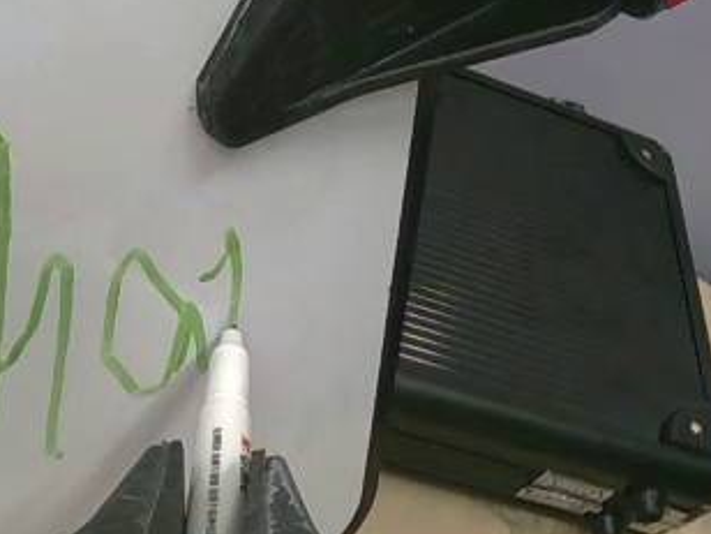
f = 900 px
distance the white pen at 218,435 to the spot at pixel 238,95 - 2 in.
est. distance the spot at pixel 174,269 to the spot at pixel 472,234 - 9 in.
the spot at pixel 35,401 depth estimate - 6 in.
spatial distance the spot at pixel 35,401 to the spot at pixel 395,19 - 4 in.
